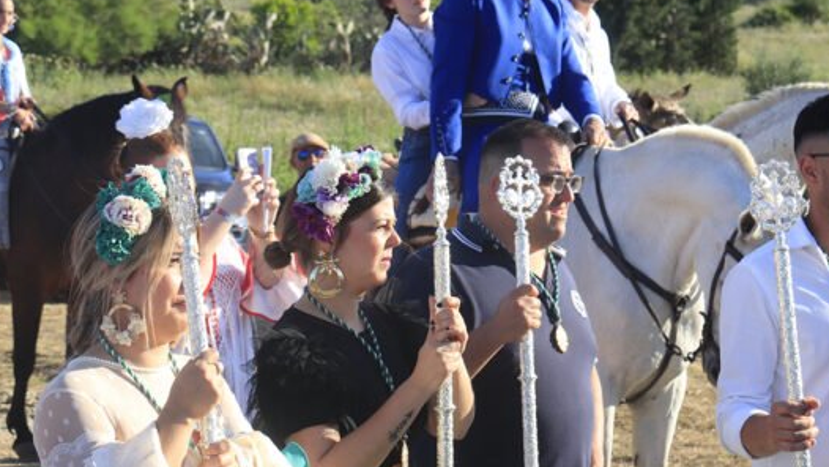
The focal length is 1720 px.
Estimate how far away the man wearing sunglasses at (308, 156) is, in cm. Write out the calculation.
Opposite edges: (292, 169), (323, 138)
Physical size ≈ 22.4 cm
Size in the image = √((323 - 292)² + (169 - 138)²) = 44 px
Depth = focal length · physical size / size in the image = 1720 · 22.4 / 44 = 875.6 cm
